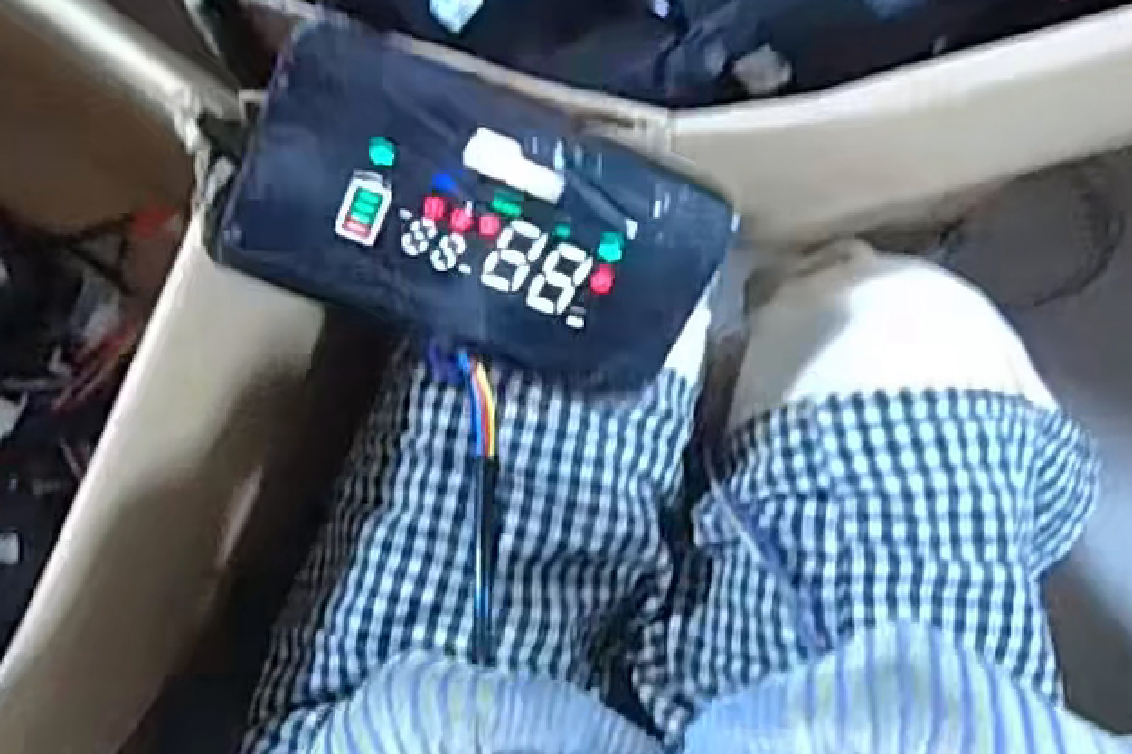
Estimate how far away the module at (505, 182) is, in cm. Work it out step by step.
Edges: (248, 122), (693, 313)
True span: about 16.5 cm
Span in pixels = sqrt((693 - 248)^2 + (313 - 122)^2) = 484 px
Focal length: about 1150 px
Depth = focal length * true span / span in pixels = 1150 * 16.5 / 484 = 39.2 cm
